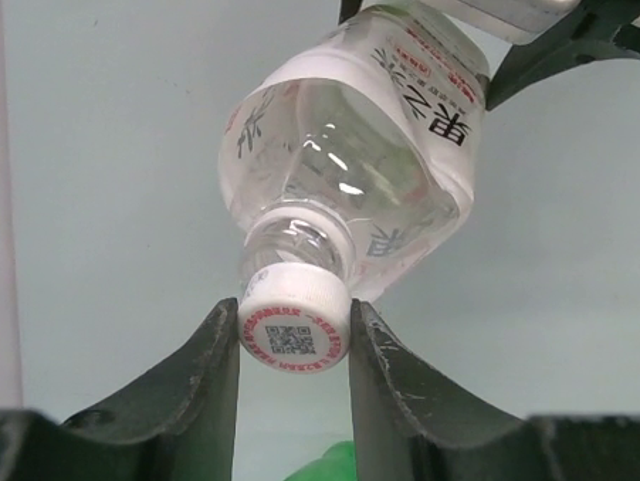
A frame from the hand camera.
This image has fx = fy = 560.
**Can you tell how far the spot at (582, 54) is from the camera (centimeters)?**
23.5 cm from the camera.

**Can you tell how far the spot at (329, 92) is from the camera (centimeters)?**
18.0 cm from the camera.

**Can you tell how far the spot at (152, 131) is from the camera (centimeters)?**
57.7 cm from the camera.

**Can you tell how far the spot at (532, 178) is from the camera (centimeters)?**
40.0 cm from the camera.

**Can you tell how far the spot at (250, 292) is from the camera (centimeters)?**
13.7 cm from the camera.

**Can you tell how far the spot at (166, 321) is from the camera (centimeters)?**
56.3 cm from the camera.

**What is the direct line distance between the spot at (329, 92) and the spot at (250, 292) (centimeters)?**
approx 7.7 cm

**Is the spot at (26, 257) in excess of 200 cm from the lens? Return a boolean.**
false

